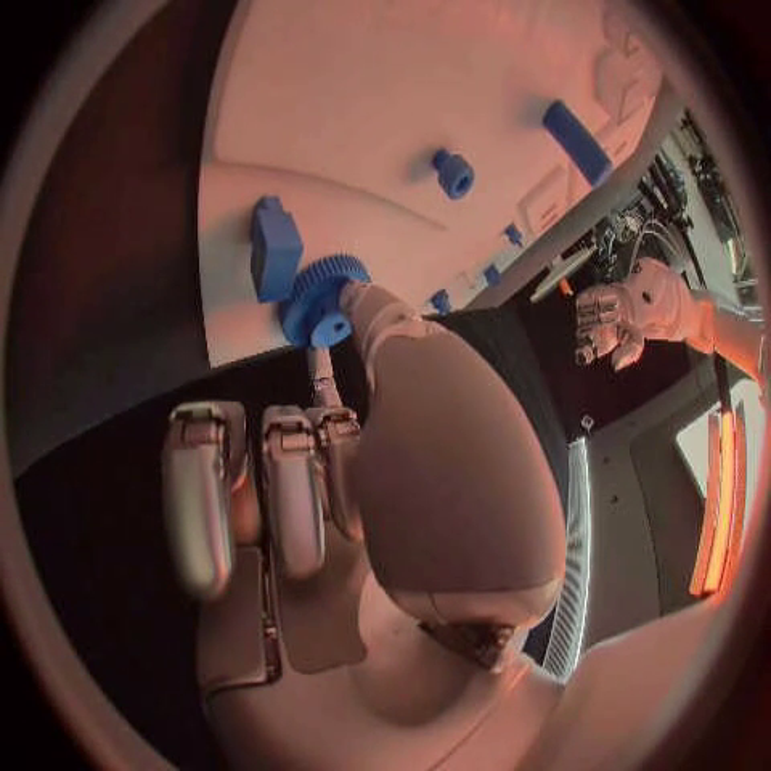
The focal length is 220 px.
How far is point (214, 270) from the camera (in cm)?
6.8
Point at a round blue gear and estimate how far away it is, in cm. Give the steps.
Pixel: (312, 314)
Edge pixels: (304, 345), (339, 254)
Span in the image = √((339 − 304)² + (345 − 254)²) = 97 px
Real span ≈ 5.2 cm
Depth = focal length × real span / span in the image = 220 × 5.2 / 97 = 11.8 cm
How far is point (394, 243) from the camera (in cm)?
12.4
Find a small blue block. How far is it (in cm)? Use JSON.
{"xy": [277, 244], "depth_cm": 5.3}
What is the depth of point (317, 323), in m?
0.11
